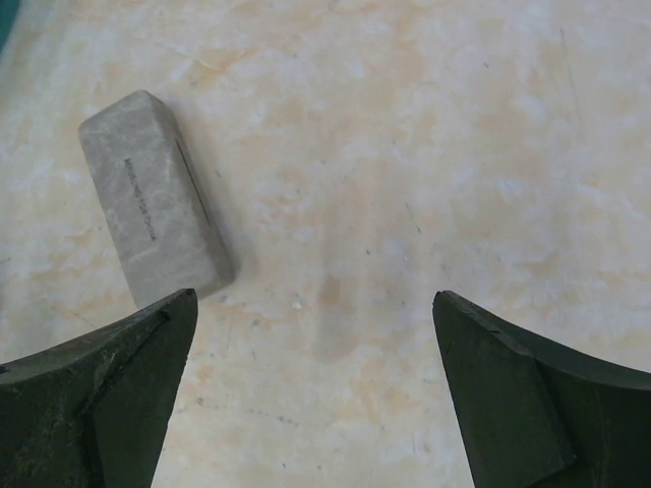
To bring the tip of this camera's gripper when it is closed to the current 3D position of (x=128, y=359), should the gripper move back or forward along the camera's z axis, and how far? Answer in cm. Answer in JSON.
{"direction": "back", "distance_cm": 5.1}

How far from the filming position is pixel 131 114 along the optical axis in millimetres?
293

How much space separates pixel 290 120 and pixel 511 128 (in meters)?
0.159

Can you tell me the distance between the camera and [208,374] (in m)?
0.291

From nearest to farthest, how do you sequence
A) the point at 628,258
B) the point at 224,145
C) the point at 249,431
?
the point at 628,258, the point at 249,431, the point at 224,145

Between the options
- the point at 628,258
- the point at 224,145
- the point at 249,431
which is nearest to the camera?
the point at 628,258

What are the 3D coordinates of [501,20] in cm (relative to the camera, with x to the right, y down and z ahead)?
(12.7, -16.3, 28.4)

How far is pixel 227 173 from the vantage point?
0.309 metres

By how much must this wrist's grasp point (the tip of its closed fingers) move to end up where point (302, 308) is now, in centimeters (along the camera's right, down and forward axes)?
(-1.2, 2.3, 13.5)

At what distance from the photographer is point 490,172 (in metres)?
0.271

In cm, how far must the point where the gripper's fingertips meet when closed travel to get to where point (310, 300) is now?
13.6

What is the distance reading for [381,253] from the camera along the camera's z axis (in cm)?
27.8

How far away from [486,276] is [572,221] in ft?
0.213

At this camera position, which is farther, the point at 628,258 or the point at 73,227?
the point at 73,227

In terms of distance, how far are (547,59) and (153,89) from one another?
1.003 ft

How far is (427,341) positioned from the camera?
26.4 centimetres

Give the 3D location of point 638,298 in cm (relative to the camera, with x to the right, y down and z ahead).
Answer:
(19.3, 3.2, 24.3)

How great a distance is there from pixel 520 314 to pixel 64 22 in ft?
1.495

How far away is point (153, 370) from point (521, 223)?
0.239 metres

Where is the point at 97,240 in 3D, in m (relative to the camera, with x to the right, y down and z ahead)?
(-0.187, -0.006, 0.325)

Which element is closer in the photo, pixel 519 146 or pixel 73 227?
pixel 519 146

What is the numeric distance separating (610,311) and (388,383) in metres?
0.147

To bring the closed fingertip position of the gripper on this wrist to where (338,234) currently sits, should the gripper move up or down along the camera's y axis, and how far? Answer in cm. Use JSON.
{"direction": "up", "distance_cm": 2.9}

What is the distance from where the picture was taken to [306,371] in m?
0.277

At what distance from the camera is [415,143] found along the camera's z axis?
284 millimetres

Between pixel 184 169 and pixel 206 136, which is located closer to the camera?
pixel 184 169

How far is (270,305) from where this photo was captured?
0.289 m
